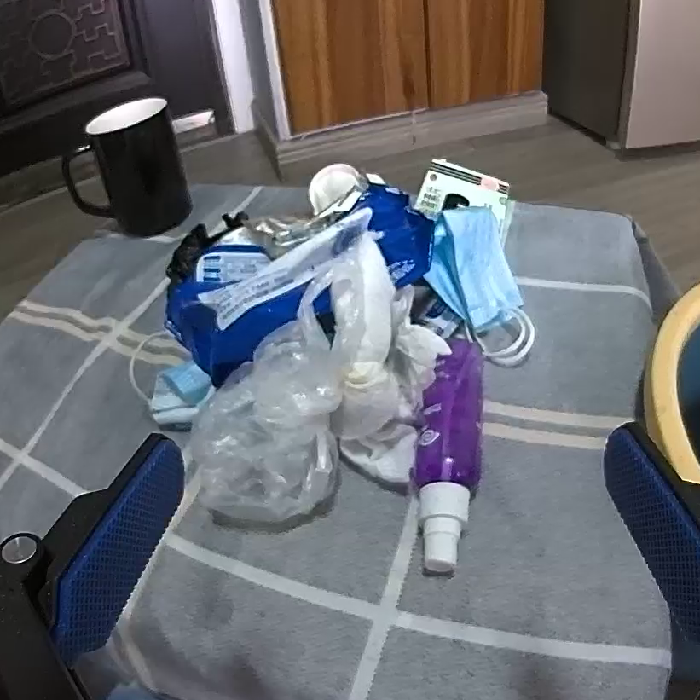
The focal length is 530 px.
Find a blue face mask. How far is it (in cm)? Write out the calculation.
Pixel: (469, 274)
Edge pixels: (448, 210), (486, 329)
Size in the image = sqrt((486 - 448)^2 + (329 - 210)^2) = 125 px
True size: about 7.6 cm
Distance = focal length * true size / size in the image = 530 * 7.6 / 125 = 32.2 cm
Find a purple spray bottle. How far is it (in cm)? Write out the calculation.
Pixel: (449, 442)
Edge pixels: (416, 453), (480, 457)
Size in the image = sqrt((480 - 416)^2 + (457 - 453)^2) = 64 px
True size: about 3.0 cm
Distance = focal length * true size / size in the image = 530 * 3.0 / 64 = 24.8 cm
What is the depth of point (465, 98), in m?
1.076
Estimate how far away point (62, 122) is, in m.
1.202
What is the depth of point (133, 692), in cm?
17.1
